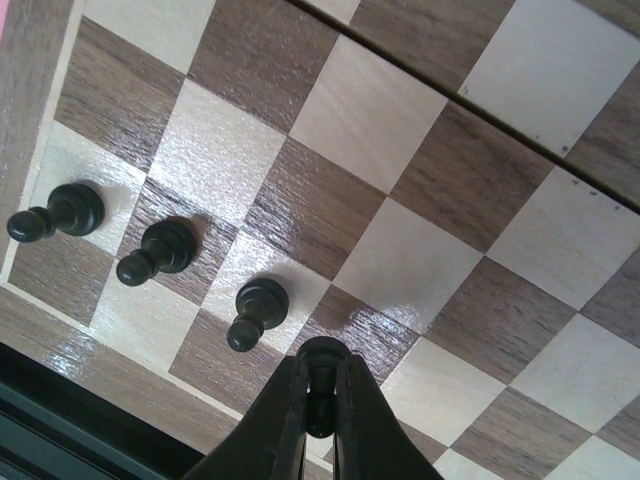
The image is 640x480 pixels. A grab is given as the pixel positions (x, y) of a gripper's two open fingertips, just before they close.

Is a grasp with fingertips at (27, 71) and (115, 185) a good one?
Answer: No

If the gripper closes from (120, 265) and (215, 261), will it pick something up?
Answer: Yes

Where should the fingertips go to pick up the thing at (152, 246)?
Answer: [[125, 199], [200, 300]]

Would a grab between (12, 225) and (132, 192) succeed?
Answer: Yes

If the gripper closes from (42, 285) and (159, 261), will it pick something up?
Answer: No

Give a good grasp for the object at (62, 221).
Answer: [[45, 167], [100, 254]]

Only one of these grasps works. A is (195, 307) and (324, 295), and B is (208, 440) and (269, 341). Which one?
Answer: A

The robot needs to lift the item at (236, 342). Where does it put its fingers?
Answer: [[213, 357], [314, 244]]

